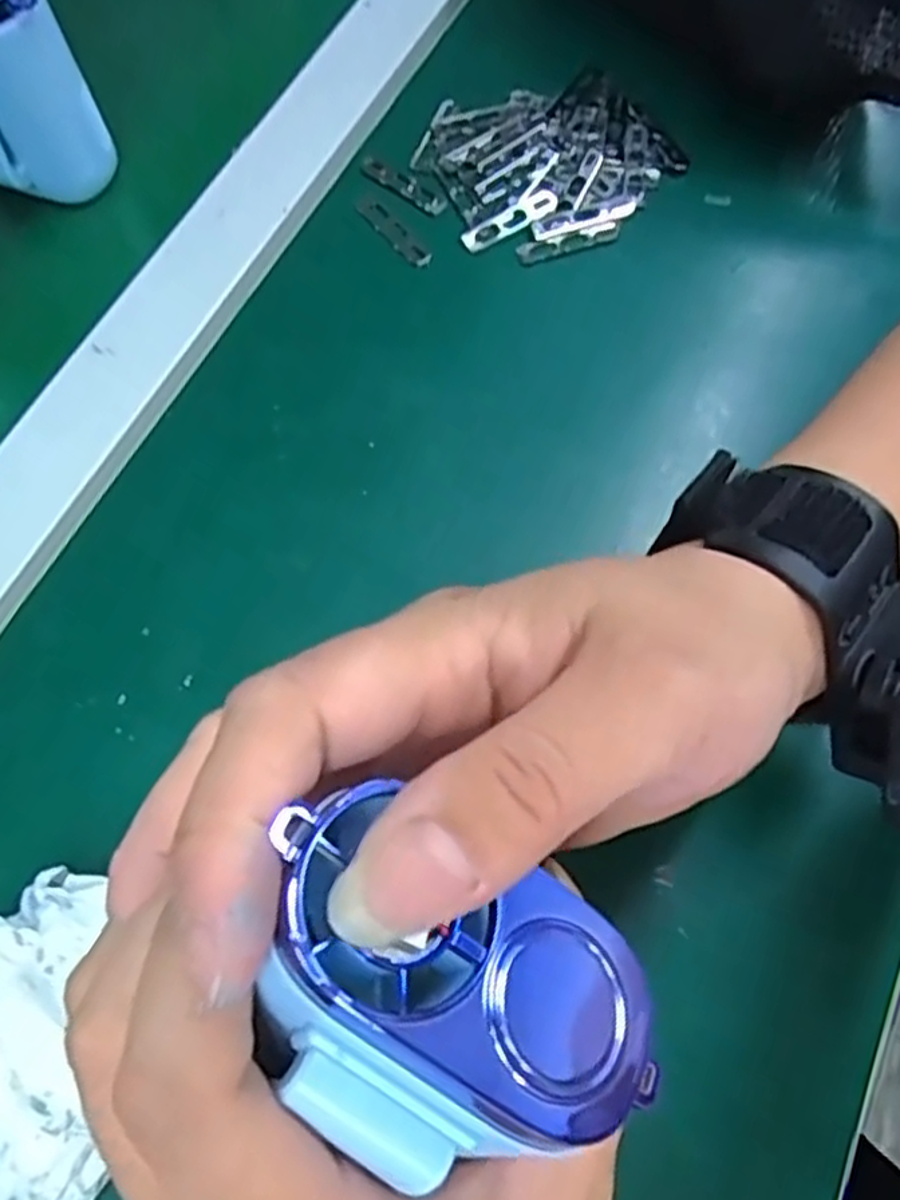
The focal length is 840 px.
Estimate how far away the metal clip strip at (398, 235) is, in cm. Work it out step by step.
Edge pixels: (361, 199), (426, 265)
Physical size ≈ 3.8 cm
Size in pixels = sqrt((426 - 361)^2 + (265 - 199)^2) = 93 px
Depth = focal length * physical size / size in pixels = 840 * 3.8 / 93 = 34.3 cm
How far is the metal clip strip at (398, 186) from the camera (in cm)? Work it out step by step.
Edge pixels: (363, 159), (445, 209)
Physical size ≈ 4.0 cm
Size in pixels = sqrt((445 - 363)^2 + (209 - 159)^2) = 96 px
Depth = focal length * physical size / size in pixels = 840 * 4.0 / 96 = 35.0 cm
